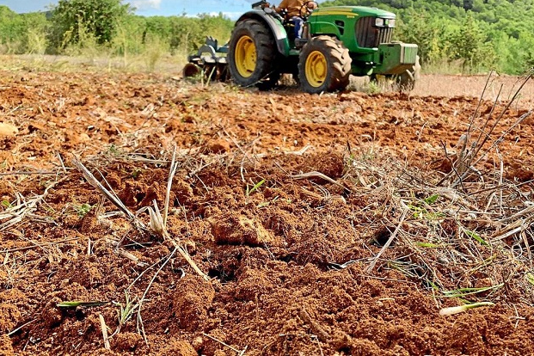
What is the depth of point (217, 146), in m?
4.285
